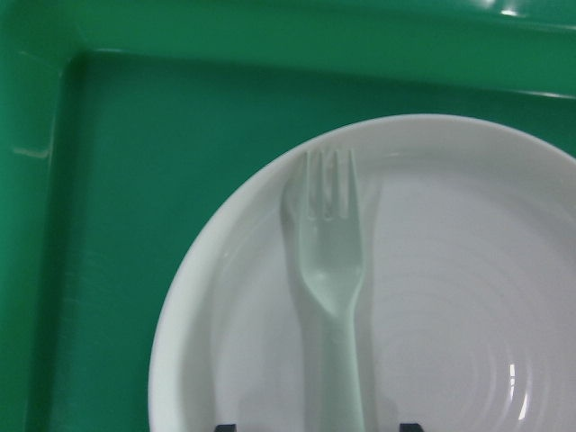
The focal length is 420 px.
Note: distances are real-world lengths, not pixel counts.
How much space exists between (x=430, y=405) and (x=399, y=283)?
1.74 inches

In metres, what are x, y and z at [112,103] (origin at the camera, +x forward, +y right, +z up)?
(0.159, -0.067, 0.044)

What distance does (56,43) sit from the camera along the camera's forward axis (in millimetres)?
149

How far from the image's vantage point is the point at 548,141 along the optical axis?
0.16 m

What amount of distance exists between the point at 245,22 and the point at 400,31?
2.06 inches

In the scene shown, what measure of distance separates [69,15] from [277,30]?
72 mm

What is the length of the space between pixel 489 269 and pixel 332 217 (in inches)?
2.40

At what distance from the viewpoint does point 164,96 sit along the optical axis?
0.522 ft

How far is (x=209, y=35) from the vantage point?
0.487ft

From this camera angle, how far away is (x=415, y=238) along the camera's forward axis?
6.01 inches

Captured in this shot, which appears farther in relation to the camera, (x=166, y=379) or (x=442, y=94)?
(x=442, y=94)

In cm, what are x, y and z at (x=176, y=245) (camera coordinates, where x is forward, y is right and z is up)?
(15.7, -4.2, -1.0)

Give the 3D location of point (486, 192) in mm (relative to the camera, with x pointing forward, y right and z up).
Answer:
(153, 73, 9)

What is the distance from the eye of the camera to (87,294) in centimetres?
15.6

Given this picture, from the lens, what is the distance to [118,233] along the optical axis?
157 mm

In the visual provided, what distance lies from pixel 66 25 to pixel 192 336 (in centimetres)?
11.7

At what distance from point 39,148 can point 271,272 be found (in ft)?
0.31

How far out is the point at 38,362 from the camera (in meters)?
0.15

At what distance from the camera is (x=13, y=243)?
0.471 feet
